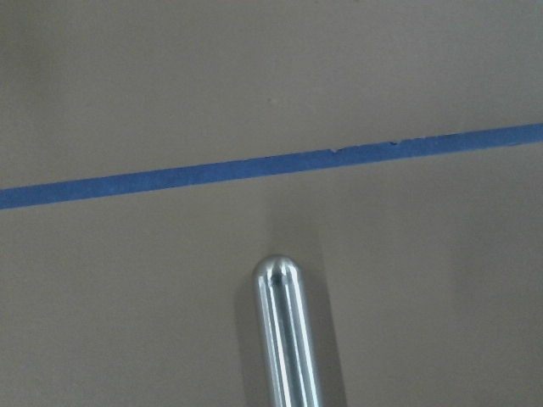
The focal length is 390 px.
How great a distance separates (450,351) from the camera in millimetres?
202

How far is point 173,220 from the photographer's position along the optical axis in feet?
0.646

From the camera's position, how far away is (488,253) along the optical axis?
0.205m

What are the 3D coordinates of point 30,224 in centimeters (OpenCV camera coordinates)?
(-11.8, 0.9, 19.3)

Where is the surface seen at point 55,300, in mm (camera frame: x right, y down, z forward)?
(-106, 46, 193)

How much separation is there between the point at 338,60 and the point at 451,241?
11.0 cm

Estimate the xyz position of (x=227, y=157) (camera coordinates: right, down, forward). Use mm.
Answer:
(-22, -25, 199)

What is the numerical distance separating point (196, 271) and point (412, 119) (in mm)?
135

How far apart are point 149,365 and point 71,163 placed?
0.107m

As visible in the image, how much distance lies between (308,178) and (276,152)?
2.1 cm

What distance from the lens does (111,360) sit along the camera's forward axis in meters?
0.193

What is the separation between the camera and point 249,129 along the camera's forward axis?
200 millimetres

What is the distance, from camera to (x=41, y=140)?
19.5 cm

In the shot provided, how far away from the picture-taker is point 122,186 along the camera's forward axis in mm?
196

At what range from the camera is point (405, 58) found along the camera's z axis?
0.676 ft

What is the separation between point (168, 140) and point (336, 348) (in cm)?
13.5

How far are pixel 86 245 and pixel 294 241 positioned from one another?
0.103 meters

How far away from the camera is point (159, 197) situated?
197 millimetres
